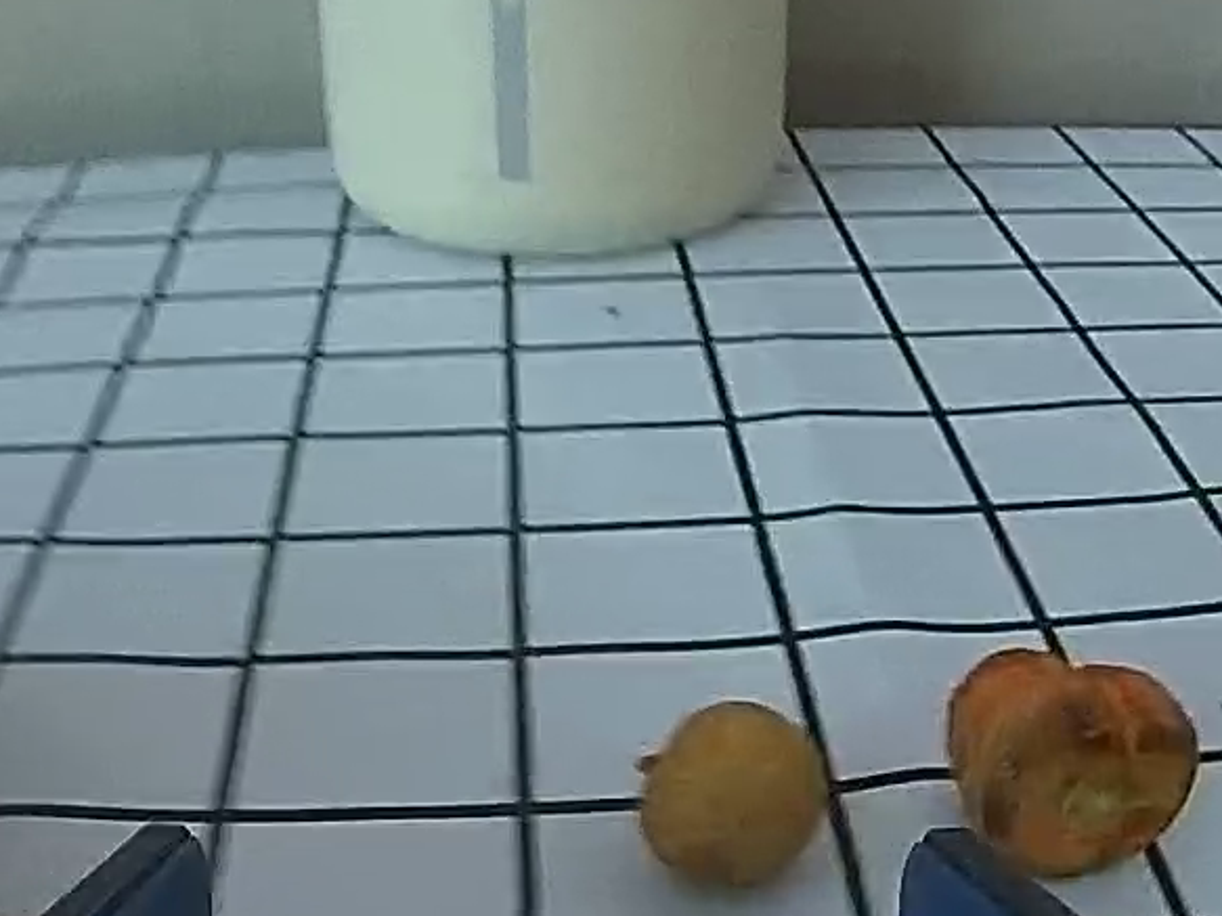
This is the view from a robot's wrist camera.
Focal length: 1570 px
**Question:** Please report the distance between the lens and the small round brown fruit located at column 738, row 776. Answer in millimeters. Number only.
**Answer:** 212

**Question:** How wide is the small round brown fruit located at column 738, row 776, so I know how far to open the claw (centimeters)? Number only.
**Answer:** 2.7

